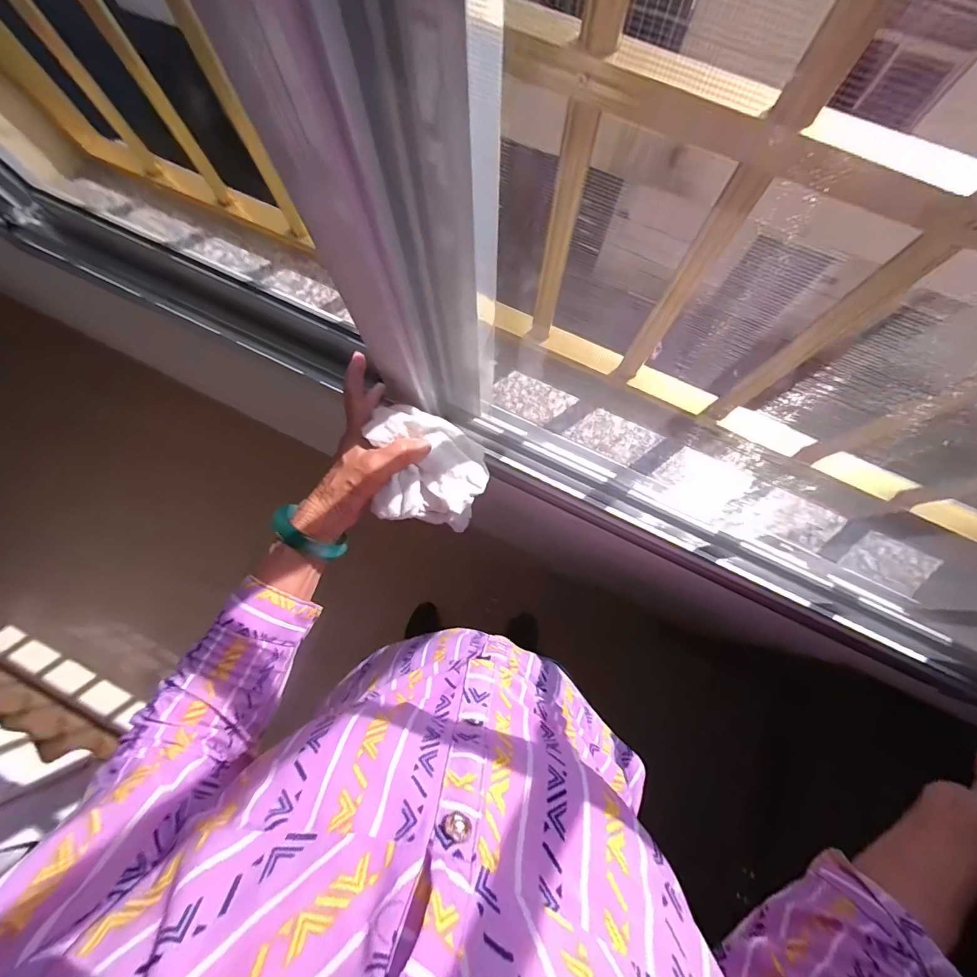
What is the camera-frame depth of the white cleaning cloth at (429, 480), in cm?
37.6
